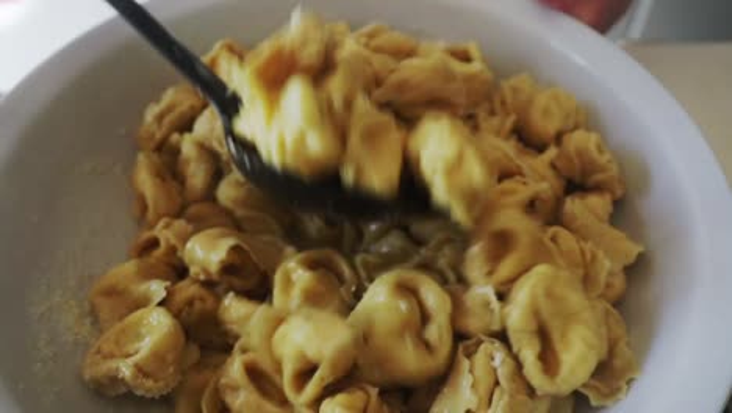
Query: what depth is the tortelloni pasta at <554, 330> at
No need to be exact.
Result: 41 centimeters
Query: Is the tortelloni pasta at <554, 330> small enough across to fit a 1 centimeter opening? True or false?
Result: False
